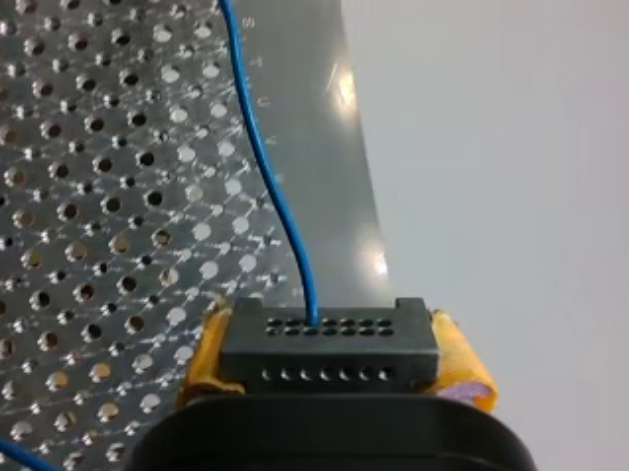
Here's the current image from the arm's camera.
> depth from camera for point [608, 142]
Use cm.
Point [608, 142] sits about 35.9 cm away.
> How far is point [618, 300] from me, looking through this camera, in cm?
36.0 cm.
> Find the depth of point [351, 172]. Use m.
Somewhere near 0.313 m.
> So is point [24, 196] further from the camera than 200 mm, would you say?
yes
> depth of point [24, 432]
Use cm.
28.1 cm or so.
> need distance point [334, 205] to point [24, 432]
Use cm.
About 18.6 cm, straight-line.
